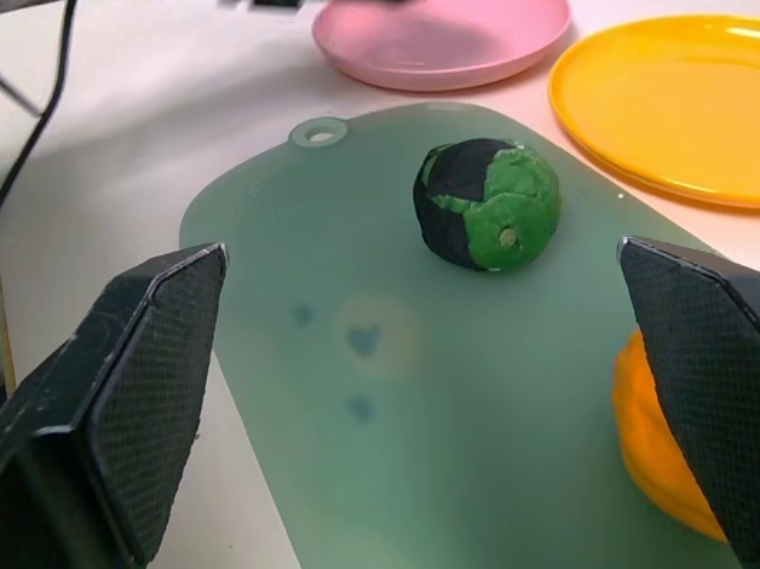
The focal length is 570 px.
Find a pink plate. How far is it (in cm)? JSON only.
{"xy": [489, 23], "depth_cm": 44.4}
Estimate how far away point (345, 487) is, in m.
0.190
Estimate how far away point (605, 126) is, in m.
0.326
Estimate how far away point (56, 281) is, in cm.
28.7
